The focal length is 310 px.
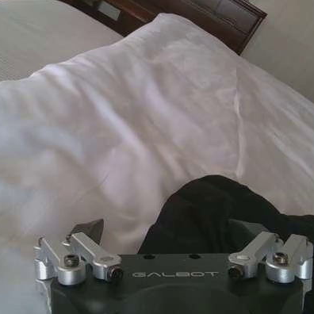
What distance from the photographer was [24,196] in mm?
202

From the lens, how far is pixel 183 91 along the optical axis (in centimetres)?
55.6

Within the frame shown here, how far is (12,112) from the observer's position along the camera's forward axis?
27.1 cm

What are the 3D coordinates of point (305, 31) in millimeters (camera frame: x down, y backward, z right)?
(-1220, -3041, 1440)

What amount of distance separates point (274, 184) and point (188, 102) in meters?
0.185

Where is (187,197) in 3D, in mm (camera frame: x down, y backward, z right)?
(33, -253, 24)

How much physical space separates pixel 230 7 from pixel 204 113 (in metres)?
2.539

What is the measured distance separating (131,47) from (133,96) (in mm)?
249

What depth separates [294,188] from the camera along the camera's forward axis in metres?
0.469

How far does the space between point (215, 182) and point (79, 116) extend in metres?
0.148

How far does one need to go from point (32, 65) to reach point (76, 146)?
56.4 centimetres

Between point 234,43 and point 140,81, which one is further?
point 234,43

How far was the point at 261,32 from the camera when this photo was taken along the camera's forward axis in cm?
311.3

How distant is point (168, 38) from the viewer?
0.969m

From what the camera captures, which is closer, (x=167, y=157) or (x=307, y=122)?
(x=167, y=157)

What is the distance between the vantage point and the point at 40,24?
0.995 meters

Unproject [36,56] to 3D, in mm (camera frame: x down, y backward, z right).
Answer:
(-258, -788, -311)

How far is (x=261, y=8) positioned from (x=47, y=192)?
3.341 metres

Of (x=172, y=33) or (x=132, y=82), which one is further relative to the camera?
(x=172, y=33)

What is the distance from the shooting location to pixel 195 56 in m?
0.880

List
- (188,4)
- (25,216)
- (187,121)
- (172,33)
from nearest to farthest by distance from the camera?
(25,216)
(187,121)
(172,33)
(188,4)

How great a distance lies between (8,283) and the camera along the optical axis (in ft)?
0.499

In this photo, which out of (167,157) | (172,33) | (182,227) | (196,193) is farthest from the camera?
(172,33)
